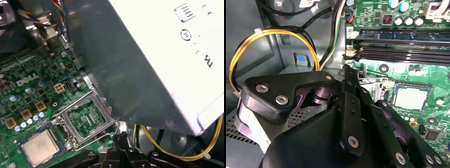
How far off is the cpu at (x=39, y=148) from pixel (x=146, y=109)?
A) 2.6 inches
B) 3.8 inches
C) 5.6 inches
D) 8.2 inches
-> C
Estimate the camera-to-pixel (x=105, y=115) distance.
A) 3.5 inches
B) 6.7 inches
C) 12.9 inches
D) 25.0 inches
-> B
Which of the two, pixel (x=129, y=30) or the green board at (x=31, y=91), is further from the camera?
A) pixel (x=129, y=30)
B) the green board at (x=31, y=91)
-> B
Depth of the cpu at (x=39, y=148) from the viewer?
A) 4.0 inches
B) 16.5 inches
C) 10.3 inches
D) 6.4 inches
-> D
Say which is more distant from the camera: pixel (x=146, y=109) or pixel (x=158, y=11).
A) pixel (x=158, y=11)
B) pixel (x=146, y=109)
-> B
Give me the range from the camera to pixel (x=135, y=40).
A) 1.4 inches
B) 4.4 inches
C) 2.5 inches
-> C
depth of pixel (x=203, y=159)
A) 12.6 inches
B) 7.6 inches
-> B
